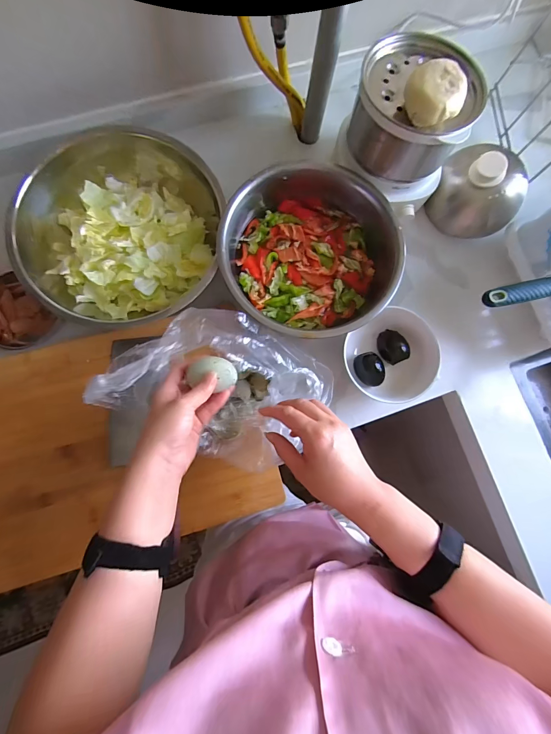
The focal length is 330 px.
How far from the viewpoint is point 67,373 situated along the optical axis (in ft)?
1.63

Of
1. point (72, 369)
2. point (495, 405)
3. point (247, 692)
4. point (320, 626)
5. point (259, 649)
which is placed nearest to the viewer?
point (247, 692)

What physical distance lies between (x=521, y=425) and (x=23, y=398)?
31.67 inches

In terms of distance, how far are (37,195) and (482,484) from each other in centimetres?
83.6

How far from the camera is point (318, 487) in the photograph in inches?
13.57

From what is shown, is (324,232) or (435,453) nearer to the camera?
(324,232)

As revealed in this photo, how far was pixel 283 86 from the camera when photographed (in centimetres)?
50.8

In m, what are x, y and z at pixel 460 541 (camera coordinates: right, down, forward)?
(0.172, 0.162, 0.307)

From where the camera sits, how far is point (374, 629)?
0.825 ft

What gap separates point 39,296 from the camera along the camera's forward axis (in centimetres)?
45.7

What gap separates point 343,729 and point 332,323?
43.5 centimetres

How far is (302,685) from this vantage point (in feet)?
0.65

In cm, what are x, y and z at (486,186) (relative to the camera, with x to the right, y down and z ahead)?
(32.7, -28.0, 51.0)

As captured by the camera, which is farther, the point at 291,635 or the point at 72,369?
the point at 72,369

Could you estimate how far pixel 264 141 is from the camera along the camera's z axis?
0.61 metres

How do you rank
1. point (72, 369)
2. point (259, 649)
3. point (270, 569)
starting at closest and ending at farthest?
point (259, 649) → point (270, 569) → point (72, 369)

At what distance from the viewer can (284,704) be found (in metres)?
0.18

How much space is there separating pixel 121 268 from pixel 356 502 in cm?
45.2

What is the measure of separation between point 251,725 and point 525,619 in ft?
0.77

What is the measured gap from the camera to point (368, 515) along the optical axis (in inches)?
12.66

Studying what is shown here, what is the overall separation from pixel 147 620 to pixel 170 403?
0.20 metres

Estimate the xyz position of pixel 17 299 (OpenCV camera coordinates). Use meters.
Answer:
(-0.397, -0.103, 0.508)

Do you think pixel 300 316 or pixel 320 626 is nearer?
pixel 320 626
